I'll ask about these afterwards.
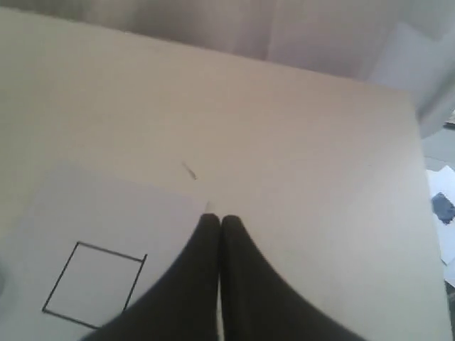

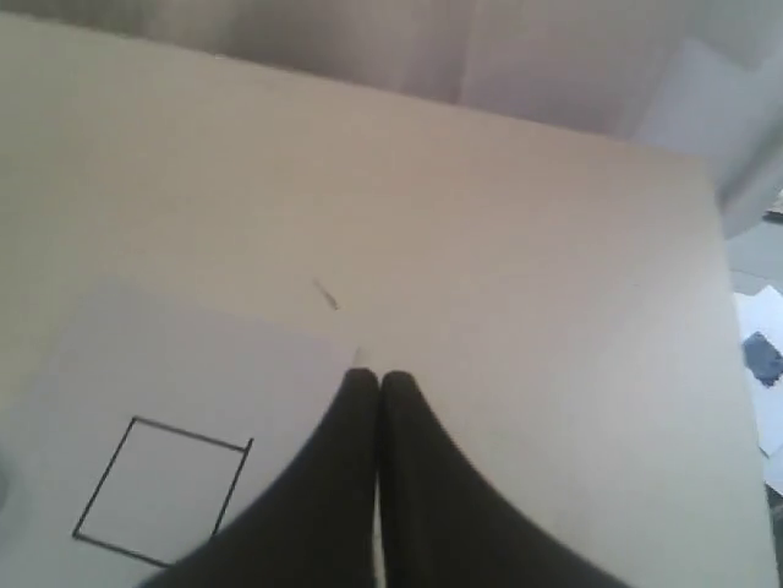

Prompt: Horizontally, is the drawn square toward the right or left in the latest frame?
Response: left

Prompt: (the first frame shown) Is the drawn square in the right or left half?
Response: left

